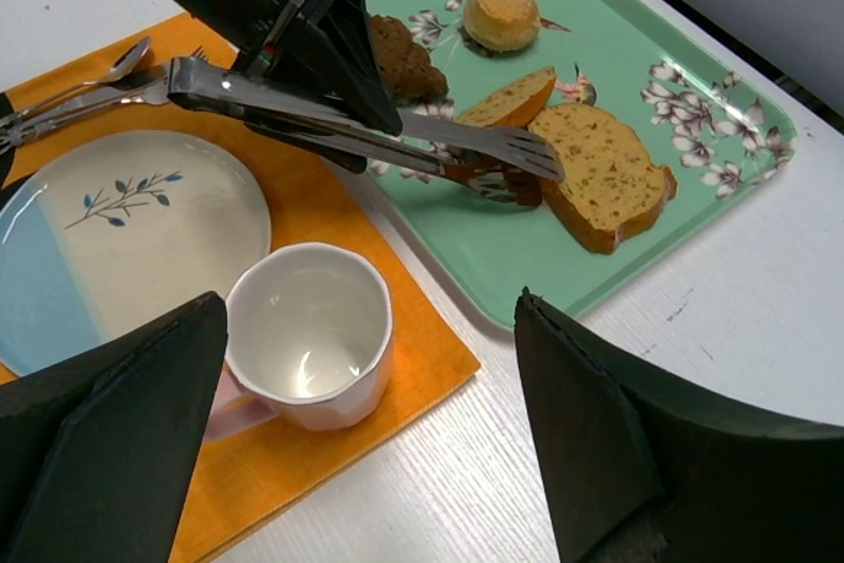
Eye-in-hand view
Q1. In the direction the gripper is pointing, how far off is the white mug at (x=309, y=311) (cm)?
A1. roughly 10.1 centimetres

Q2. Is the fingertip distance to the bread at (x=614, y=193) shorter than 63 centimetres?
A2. yep

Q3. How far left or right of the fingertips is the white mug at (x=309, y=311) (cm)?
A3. 4.5 centimetres left

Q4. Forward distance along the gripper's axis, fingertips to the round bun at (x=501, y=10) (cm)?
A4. roughly 37.4 centimetres

